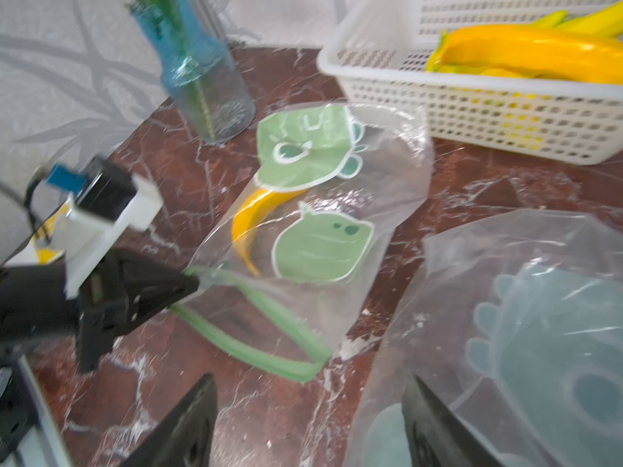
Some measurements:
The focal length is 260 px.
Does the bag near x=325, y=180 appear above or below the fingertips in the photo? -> above
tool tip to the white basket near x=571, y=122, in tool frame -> right by 233 mm; up by 68 mm; forward by 190 mm
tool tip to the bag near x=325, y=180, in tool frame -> right by 17 mm; up by 7 mm; forward by 227 mm
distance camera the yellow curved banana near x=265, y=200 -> 317 mm
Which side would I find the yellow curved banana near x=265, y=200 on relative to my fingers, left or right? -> left
